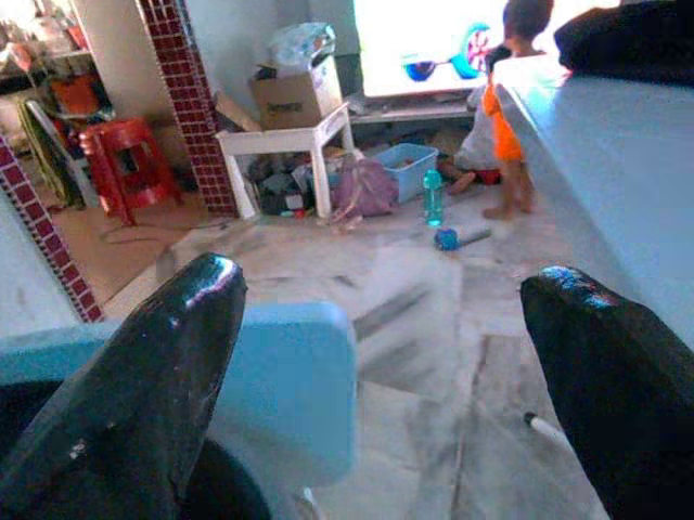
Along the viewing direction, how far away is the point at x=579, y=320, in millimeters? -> 78 mm
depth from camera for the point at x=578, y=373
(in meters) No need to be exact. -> 0.08 m
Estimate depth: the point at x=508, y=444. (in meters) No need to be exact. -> 0.90 m
